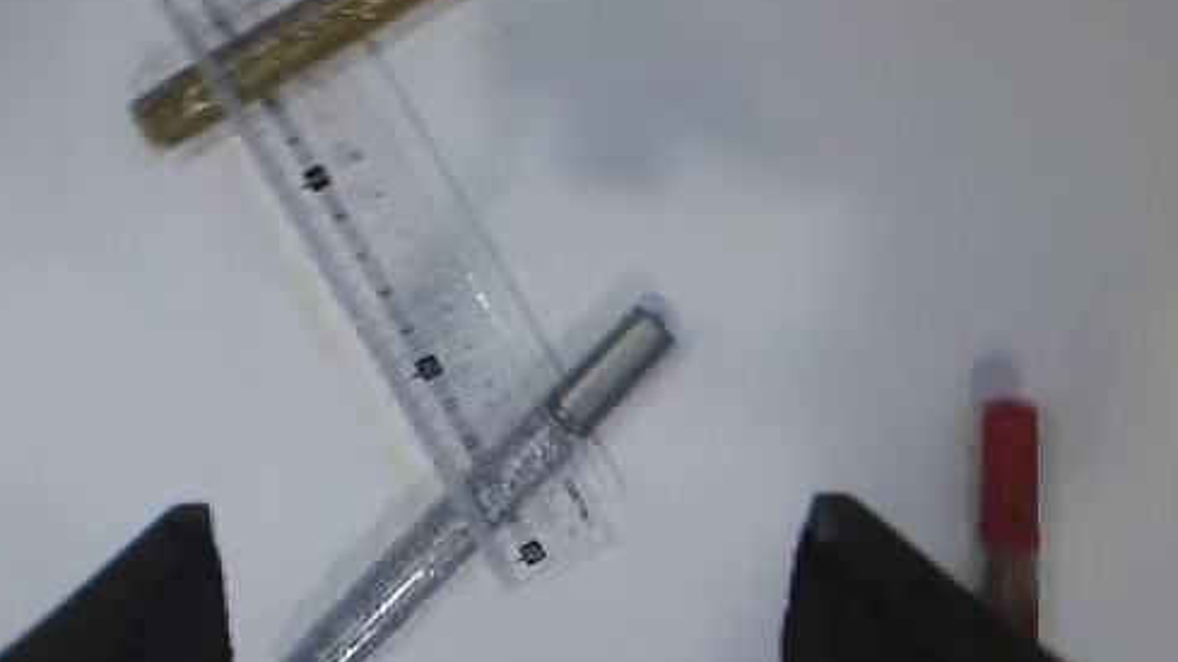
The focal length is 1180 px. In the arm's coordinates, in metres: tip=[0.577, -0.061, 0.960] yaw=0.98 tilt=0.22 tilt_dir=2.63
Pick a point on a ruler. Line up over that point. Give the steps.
Ruler: at (396, 244)
Where the gripper would land: (503, 246)
Gap right in the picture ≈ -0.026 m
Gap up in the picture ≈ -0.001 m
Picture right, in the arm's axes = (cos(yaw), sin(yaw)) = (cos(0.98), sin(0.98)) = (0.557, 0.830)
Picture up, in the arm's axes = (-sin(yaw), cos(yaw)) = (-0.830, 0.557)
Move = gap right × picture right + gap up × picture up = -0.026 × (0.557, 0.830) + (-0.001) × (-0.830, 0.557) = (-0.014, -0.022) m
Goal = tip + move = (0.577, -0.061) + (-0.014, -0.022) = (0.563, -0.083) m
Distance to move = √((-0.014)² + (-0.022)²) = 0.026 m
Lined up already (within 0.02 m)? 0.026 ≥ 0.02, so no
